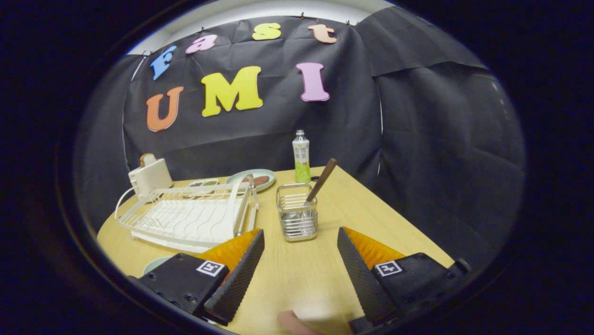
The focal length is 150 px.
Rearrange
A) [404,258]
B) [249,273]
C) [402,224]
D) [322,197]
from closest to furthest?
[404,258] < [249,273] < [402,224] < [322,197]

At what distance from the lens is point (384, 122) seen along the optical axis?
78.9cm

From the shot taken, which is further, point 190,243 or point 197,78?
point 197,78

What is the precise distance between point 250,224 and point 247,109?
0.663 meters

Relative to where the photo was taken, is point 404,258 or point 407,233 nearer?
point 404,258

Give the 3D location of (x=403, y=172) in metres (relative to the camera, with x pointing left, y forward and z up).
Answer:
(-0.586, 0.685, -0.030)

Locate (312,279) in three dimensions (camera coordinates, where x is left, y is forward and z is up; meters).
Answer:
(-0.023, 0.173, -0.200)

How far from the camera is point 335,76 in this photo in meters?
0.725

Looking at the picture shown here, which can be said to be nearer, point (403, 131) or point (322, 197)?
point (322, 197)

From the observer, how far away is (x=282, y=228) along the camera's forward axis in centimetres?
27.5

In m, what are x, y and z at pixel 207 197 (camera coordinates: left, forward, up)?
(0.330, 0.476, -0.122)

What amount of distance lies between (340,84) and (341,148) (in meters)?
0.450

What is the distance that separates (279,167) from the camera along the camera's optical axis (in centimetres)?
83.1

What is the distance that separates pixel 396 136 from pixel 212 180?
101.4 centimetres

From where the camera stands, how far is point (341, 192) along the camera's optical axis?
1.521ft

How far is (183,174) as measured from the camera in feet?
2.391

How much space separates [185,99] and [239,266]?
3.204 feet

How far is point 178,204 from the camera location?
39.0cm

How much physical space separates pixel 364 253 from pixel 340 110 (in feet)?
2.821

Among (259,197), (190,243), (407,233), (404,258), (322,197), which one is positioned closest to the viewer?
(404,258)

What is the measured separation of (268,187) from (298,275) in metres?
0.415

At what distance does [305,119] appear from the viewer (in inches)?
30.76

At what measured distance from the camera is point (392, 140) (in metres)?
0.750
